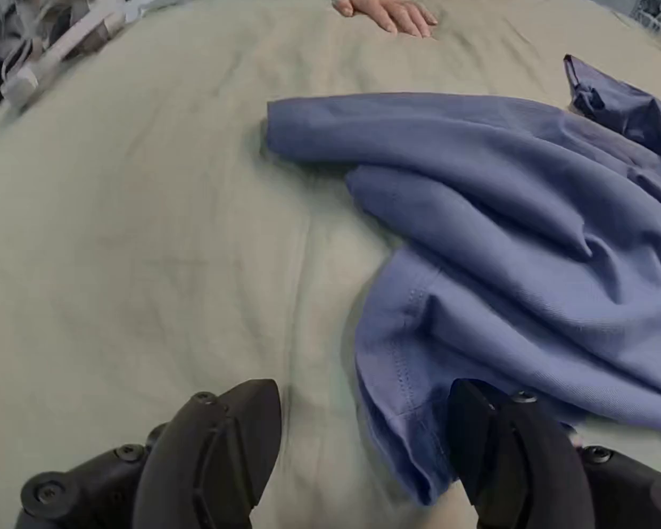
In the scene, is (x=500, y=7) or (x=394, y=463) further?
(x=500, y=7)

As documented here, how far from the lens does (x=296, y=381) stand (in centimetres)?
10.0

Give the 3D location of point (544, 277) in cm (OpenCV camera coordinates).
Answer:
(8.2, 0.6, 9.6)

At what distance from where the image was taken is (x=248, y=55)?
0.632 ft

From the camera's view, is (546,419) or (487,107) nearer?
(546,419)

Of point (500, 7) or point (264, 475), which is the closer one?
point (264, 475)

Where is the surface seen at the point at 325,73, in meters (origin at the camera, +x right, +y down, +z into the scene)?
(-0.006, -0.122, 0.169)

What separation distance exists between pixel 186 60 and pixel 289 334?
253 millimetres

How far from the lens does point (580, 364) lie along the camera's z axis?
0.083 meters

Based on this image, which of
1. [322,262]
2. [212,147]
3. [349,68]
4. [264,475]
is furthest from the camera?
[349,68]

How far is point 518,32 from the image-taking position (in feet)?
0.646

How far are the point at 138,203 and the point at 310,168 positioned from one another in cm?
9.5

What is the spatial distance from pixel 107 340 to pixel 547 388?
0.180 m

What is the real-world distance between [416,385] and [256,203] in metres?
0.099

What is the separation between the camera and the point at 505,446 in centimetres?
6.2

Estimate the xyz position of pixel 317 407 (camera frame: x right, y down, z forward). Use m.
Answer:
(-0.005, 0.049, 0.096)

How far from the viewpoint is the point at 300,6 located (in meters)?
0.235

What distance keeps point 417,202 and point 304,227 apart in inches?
1.83

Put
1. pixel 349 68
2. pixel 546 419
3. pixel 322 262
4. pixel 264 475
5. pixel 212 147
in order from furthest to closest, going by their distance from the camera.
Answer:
pixel 349 68
pixel 212 147
pixel 322 262
pixel 264 475
pixel 546 419

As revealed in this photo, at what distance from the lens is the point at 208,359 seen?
0.343ft

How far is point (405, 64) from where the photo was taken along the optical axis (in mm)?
169

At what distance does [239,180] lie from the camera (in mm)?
137

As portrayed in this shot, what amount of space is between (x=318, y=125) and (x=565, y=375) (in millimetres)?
145
